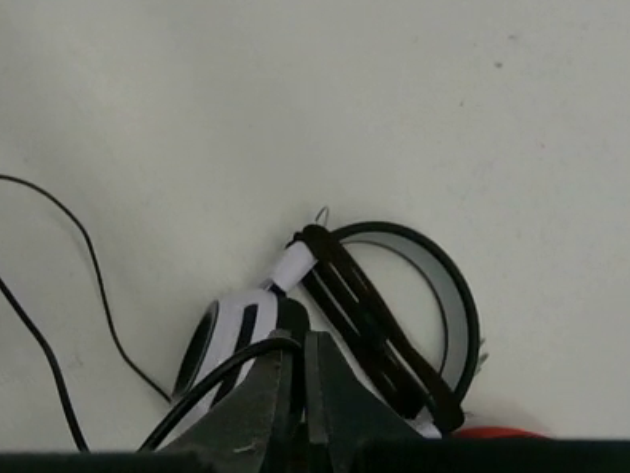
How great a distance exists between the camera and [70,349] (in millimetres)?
383

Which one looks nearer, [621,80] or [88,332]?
[88,332]

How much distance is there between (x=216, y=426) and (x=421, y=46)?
1.395 feet

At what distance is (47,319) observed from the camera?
382 mm

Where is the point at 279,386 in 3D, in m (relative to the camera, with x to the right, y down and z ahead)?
(-0.006, 0.025, 0.103)

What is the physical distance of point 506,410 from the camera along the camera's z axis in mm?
453

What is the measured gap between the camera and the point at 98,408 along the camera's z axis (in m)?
0.384

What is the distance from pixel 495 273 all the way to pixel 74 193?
297 mm

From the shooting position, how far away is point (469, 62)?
0.475 meters

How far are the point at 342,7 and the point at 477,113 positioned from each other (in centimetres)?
12.8

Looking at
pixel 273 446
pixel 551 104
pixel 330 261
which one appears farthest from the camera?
pixel 551 104

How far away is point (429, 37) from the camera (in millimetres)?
469

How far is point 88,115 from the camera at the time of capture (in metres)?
0.401

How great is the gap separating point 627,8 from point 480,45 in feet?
0.471

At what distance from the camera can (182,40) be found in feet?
1.382

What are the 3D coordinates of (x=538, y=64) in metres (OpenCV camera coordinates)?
(0.174, -0.134, 0.490)

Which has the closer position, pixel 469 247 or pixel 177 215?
pixel 177 215

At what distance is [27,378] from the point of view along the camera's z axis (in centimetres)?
37.6

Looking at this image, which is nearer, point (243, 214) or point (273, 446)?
point (273, 446)

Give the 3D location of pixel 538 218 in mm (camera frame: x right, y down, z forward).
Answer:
(168, -13, 476)

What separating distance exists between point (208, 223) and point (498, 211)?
214 mm

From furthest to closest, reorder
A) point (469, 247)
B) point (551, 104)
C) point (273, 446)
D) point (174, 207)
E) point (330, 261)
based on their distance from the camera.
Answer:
1. point (551, 104)
2. point (469, 247)
3. point (174, 207)
4. point (330, 261)
5. point (273, 446)

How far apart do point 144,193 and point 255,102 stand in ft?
0.322
